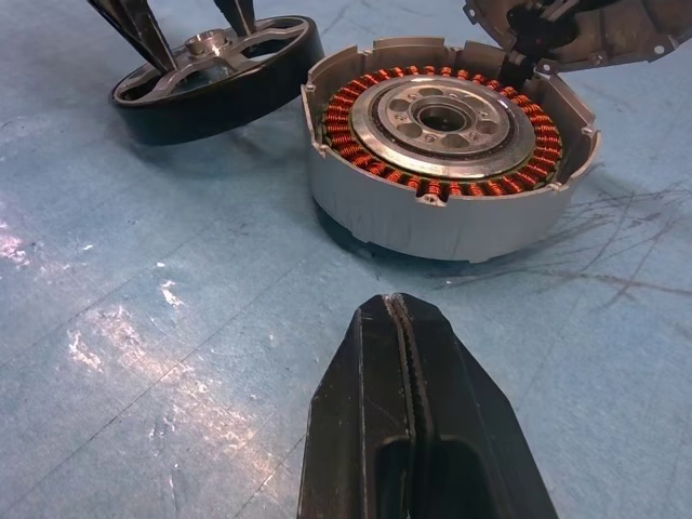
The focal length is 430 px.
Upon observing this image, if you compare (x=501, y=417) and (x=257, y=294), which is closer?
(x=501, y=417)

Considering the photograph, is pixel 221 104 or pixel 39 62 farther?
pixel 39 62

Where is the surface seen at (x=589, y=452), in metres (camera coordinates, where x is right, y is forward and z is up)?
(0.061, 0.104, -0.047)

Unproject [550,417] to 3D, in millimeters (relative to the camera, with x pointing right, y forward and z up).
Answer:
(54, 109, -40)

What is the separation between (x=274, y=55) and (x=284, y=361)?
0.331 feet

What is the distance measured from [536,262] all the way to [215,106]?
119mm

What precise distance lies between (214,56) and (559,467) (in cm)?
17.3

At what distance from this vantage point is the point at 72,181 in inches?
6.17

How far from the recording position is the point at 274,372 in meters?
0.114

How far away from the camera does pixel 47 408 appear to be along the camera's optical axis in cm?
10.5

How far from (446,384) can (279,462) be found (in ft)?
0.176

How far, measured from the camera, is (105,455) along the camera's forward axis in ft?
0.325

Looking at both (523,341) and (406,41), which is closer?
(523,341)

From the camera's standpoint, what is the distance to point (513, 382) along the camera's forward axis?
0.375 ft

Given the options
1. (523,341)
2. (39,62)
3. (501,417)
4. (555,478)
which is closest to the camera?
(501,417)

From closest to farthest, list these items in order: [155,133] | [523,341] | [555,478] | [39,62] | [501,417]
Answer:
[501,417] < [555,478] < [523,341] < [155,133] < [39,62]

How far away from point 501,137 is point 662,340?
0.078 meters

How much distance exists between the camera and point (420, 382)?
66 mm

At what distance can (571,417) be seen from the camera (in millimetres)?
109

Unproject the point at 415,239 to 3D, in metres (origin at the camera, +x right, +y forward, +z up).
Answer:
(0.022, 0.126, 0.006)

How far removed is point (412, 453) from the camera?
0.060m

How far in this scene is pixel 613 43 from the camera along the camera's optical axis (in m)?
0.140
